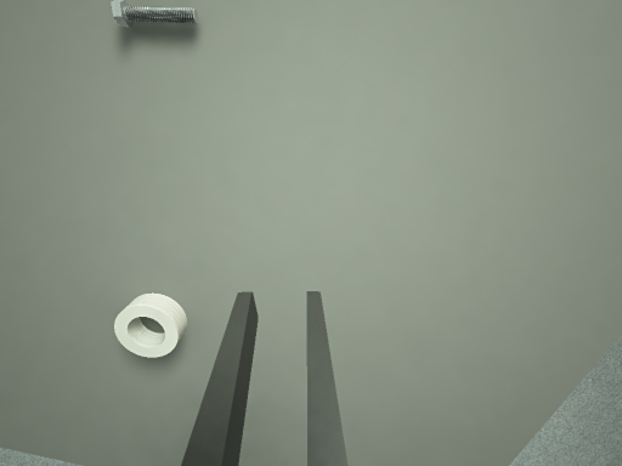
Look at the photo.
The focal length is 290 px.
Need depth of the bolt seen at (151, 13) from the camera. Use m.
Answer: 0.178
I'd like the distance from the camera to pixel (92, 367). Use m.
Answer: 0.283
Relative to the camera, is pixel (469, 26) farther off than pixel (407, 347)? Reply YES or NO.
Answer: NO
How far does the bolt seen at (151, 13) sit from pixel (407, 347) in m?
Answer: 0.323
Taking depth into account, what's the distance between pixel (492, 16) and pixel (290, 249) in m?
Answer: 0.210
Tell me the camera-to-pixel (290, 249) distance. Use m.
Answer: 0.240
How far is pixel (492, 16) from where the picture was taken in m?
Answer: 0.185
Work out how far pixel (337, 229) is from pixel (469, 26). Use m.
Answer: 0.162
